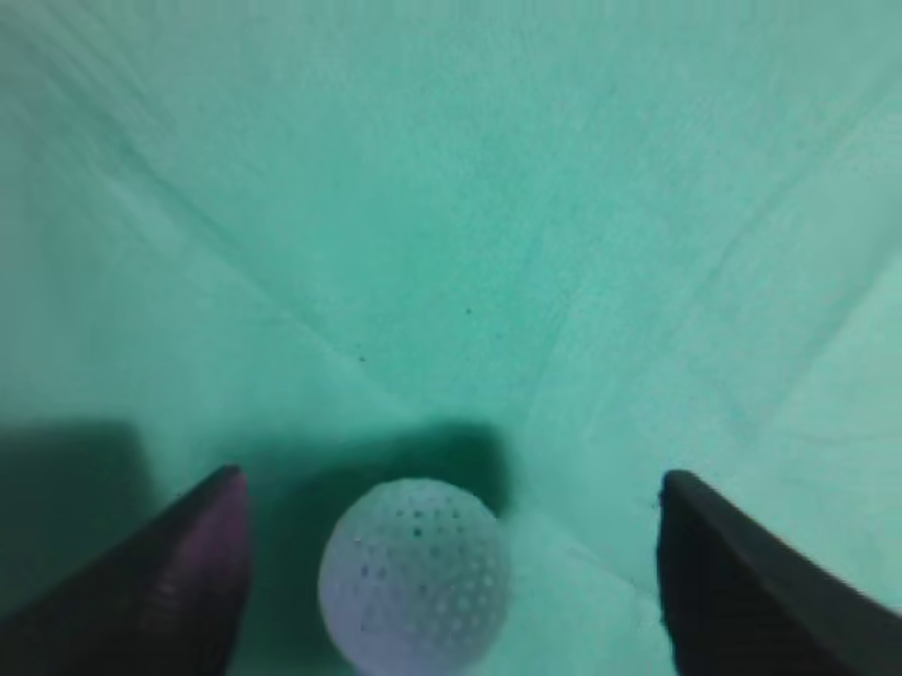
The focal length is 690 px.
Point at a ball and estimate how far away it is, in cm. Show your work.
Position in the image: (410, 575)
Endpoints: (319, 577), (510, 577)
Size in the image = 510 - 319 = 191 px
Real size ~ 4.2 cm
Distance from the camera = focal length * real size / size in the image = 690 * 4.2 / 191 = 15.2 cm
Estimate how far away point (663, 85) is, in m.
0.172
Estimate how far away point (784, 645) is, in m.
0.076
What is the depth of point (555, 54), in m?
0.173
